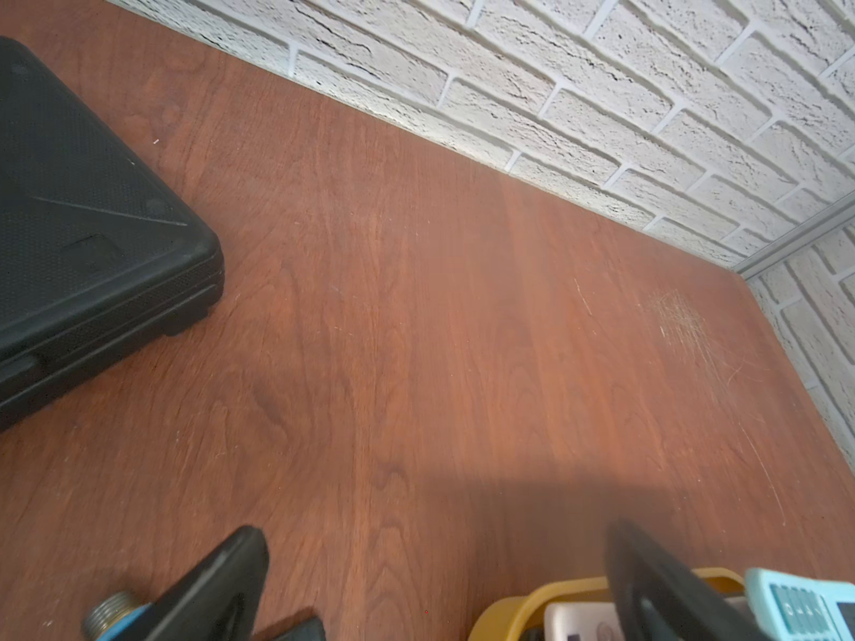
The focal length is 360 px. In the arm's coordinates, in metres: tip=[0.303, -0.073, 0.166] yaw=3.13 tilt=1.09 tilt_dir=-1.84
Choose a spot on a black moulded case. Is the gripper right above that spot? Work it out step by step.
Black moulded case: pixel (45, 221)
Going straight down, the gripper lands at: (323, 555)
Error right in the image ~ -0.172 m
Error up in the image ~ 0.134 m
Image right, in the arm's axes = (cos(yaw), sin(yaw)) = (cos(3.13), sin(3.13)) = (-1.000, 0.012)
Image up, in the arm's axes = (-sin(yaw), cos(yaw)) = (-0.012, -1.000)
Move = error right * image right + error up * image up = -0.172 * (-1.000, 0.012) + 0.134 * (-0.012, -1.000) = (0.170, -0.136) m
Goal = tip + move = (0.303, -0.073) + (0.170, -0.136) = (0.473, -0.209) m
Distance to move = sqrt(0.170**2 + (-0.136)**2) = 0.218 m
Lined up (within 0.02 m)? 0.218 >= 0.02, so no
